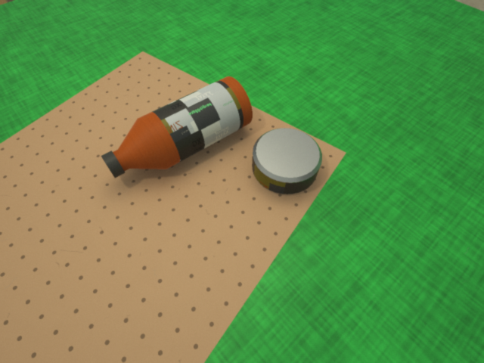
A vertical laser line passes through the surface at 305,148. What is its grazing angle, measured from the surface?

90 degrees

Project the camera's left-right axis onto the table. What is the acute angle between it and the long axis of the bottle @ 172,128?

37 degrees

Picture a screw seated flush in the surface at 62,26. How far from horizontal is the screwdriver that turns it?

90 degrees

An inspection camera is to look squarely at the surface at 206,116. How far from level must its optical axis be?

49 degrees

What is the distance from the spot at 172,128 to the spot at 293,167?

148 mm

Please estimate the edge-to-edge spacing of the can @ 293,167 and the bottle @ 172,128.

31 mm

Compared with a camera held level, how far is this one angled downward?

57 degrees

